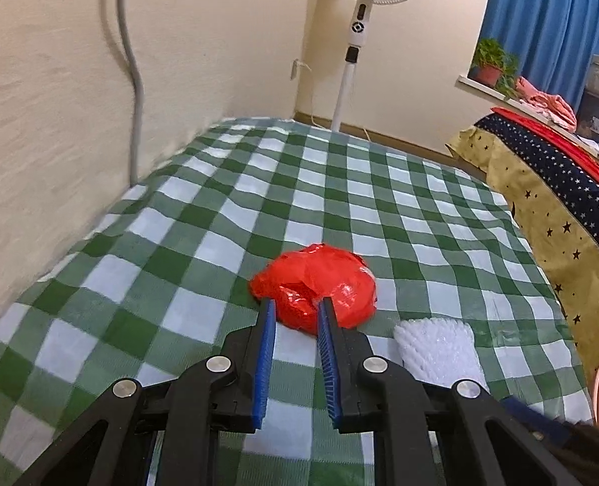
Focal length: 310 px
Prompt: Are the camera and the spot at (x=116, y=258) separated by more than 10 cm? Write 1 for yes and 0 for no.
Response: 1

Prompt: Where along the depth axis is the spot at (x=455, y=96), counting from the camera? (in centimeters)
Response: 124.1 cm or so.

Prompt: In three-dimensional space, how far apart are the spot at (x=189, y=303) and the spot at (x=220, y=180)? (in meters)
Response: Best guess: 0.156 m.

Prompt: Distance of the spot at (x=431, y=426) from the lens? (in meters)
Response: 0.065 m from the camera.

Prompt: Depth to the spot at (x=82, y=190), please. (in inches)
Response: The camera is 8.1 in from the spot at (x=82, y=190).

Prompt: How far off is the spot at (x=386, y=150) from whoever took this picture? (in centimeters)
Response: Somewhere near 44.0 cm.

